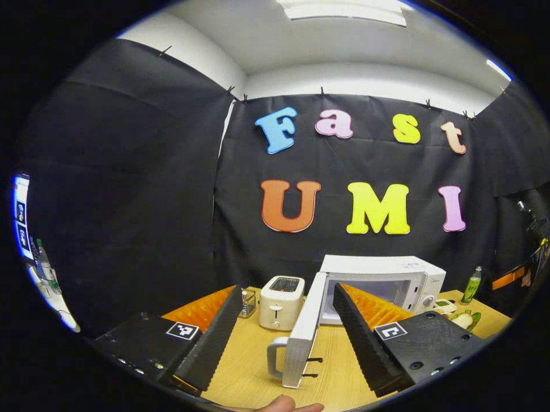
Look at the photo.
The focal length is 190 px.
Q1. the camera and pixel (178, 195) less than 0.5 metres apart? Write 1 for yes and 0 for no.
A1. 0

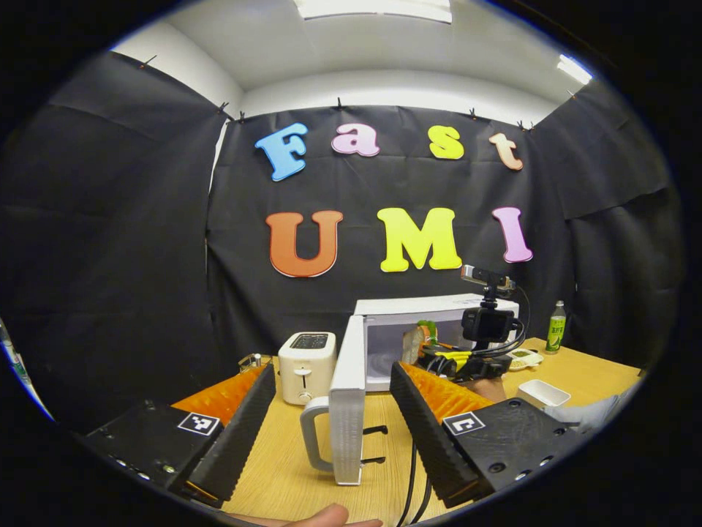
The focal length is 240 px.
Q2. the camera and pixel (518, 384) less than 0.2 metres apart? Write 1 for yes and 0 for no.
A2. 0

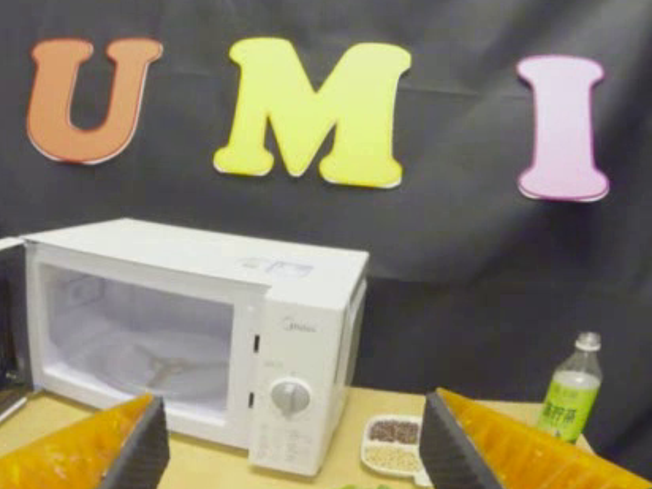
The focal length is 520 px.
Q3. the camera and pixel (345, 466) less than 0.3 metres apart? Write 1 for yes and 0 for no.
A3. 0

